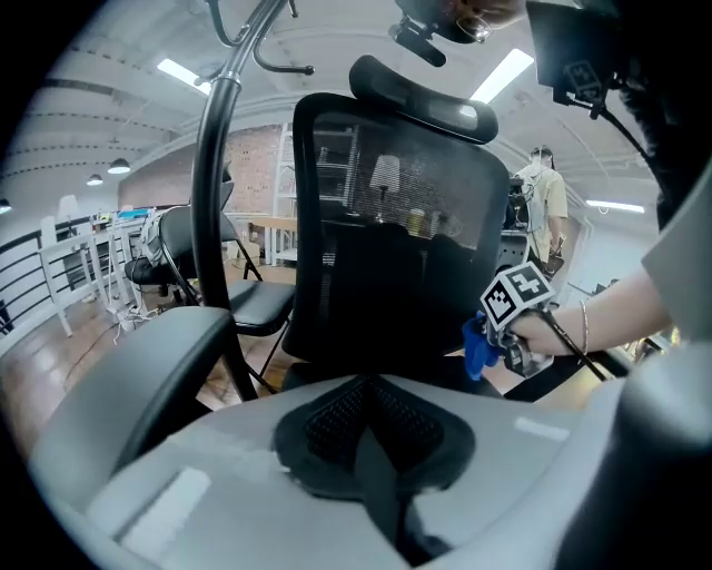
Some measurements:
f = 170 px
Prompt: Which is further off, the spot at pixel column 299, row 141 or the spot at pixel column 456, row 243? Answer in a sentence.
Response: My answer is the spot at pixel column 456, row 243.

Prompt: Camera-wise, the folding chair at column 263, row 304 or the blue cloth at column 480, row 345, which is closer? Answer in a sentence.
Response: I'd say the blue cloth.

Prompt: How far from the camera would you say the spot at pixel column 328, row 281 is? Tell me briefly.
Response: 300 mm, roughly.

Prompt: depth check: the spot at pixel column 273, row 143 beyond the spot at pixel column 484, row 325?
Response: Yes.

